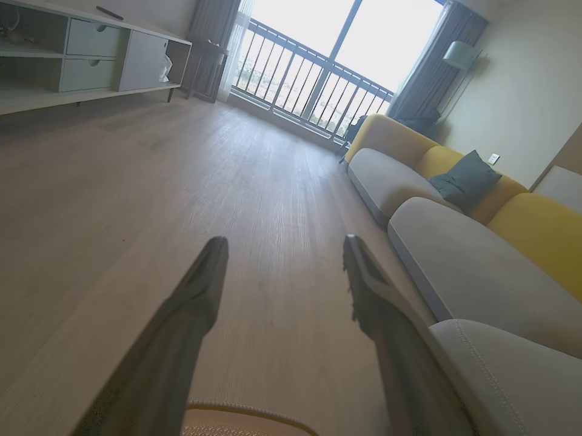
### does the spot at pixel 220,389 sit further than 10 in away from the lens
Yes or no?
Yes

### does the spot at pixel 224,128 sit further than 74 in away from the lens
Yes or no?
Yes

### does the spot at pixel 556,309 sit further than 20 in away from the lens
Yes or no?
Yes

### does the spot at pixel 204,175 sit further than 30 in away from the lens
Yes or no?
Yes

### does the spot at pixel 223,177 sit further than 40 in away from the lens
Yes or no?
Yes

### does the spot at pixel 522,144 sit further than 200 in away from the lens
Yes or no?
No

